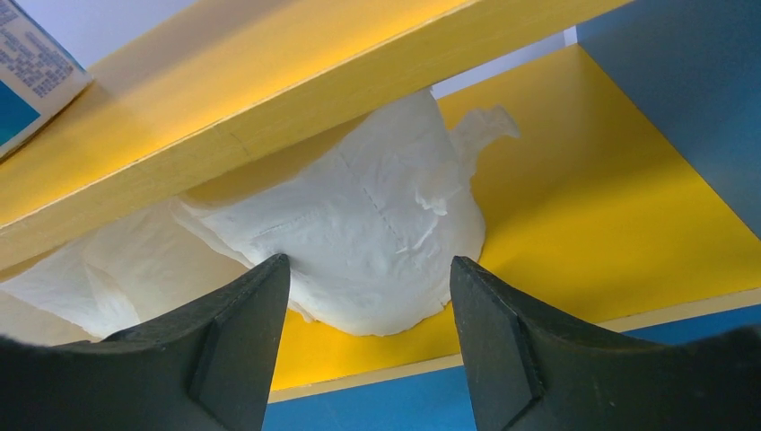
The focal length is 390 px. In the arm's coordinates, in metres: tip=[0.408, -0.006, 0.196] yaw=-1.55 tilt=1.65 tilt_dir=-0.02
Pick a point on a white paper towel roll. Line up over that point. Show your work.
White paper towel roll: at (377, 215)
Going straight down, the gripper lands at: (369, 262)
Error right in the picture ≈ 0.010 m
Error up in the picture ≈ 0.008 m
Picture right, in the arm's axes = (cos(yaw), sin(yaw)) = (cos(-1.55), sin(-1.55)) = (0.021, -1.000)
Picture up, in the arm's axes = (-sin(yaw), cos(yaw)) = (1.000, 0.021)
Move = error right × picture right + error up × picture up = 0.010 × (0.021, -1.000) + 0.008 × (1.000, 0.021) = (0.008, -0.010) m
New position = tip + move = (0.408, -0.006) + (0.008, -0.010) = (0.416, -0.016) m
Length of the move = √(0.008² + (-0.010)²) = 0.013 m
Lined up to begin with (within 0.02 m)? 0.013 < 0.02, so yes
